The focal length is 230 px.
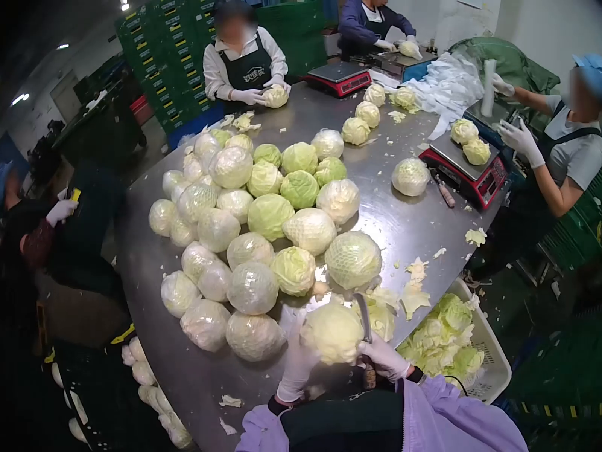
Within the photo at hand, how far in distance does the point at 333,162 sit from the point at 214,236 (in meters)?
0.422

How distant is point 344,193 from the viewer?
616 mm

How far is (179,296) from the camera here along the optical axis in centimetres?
55.3

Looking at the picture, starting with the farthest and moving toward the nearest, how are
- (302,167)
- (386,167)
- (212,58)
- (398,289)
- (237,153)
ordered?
(212,58), (386,167), (302,167), (237,153), (398,289)

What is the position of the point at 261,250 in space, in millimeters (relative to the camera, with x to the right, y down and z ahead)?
(-102, 64, 592)

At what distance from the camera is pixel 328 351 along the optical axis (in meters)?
0.338

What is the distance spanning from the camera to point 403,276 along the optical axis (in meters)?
0.596

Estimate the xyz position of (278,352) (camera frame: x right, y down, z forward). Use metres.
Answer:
(-0.060, 0.302, 0.497)

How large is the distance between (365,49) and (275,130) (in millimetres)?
788

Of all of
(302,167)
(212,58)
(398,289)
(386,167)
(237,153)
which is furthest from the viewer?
(212,58)

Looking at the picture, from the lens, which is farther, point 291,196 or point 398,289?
point 291,196

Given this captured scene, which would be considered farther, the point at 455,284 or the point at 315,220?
the point at 455,284

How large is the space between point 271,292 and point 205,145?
2.012ft

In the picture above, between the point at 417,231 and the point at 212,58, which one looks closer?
the point at 417,231

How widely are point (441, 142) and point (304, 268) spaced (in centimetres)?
68.1

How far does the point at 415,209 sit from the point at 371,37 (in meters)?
1.136

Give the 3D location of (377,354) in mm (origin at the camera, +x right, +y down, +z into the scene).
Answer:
(130, 230, 348)

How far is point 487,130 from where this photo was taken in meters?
0.707

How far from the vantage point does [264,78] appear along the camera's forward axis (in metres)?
1.107

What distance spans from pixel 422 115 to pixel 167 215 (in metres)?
1.249

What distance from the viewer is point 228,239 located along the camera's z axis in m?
0.618

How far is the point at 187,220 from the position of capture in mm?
635

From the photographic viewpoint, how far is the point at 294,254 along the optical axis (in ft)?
1.828
